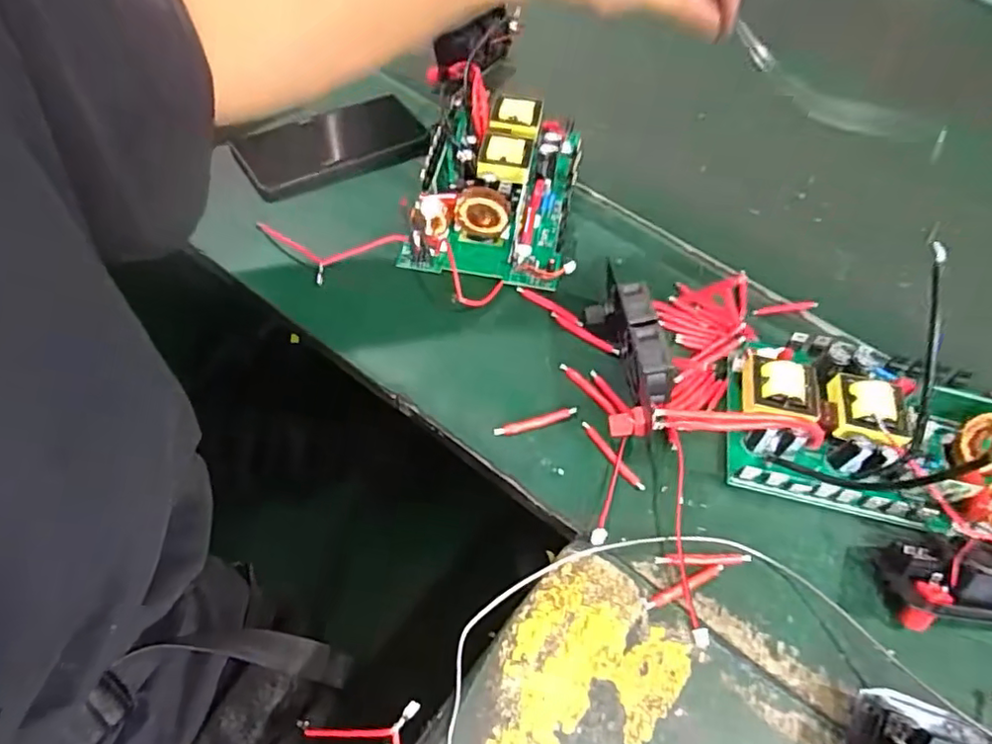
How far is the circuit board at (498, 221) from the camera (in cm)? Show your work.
Endpoints: (512, 95), (483, 277)
Actual span ≈ 15.7 cm
Span in the image = sqrt((512 - 483)^2 + (277 - 95)^2) = 184 px
Focal length ≈ 610 px
Depth = focal length * actual span / span in the image = 610 * 15.7 / 184 = 52.0 cm
